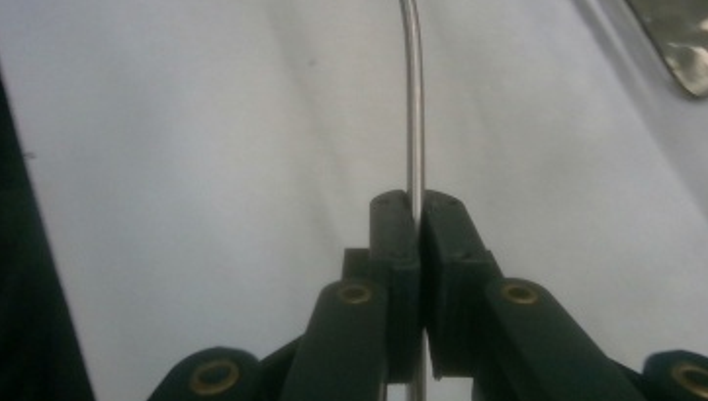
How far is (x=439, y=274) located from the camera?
0.250 ft

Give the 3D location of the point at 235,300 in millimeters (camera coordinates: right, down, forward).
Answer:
(-41, 35, 152)

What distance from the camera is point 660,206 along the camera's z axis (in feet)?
0.56

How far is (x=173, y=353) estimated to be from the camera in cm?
14.6

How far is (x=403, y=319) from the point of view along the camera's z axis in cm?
7.7

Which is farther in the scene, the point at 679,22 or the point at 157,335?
the point at 679,22

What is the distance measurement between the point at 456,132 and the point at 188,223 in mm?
109

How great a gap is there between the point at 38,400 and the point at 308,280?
0.419 ft

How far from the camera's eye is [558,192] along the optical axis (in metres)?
0.17

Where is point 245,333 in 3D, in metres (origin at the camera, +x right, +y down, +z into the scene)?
(-0.037, 0.046, 0.149)

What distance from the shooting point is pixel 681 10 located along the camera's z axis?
0.548ft

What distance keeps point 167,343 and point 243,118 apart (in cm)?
8.5

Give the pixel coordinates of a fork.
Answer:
(411, 79)

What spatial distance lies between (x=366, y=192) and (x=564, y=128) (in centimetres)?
8.9

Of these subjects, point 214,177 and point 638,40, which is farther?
point 638,40

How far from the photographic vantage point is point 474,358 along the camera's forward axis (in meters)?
0.08

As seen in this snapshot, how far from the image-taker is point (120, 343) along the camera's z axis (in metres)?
0.15
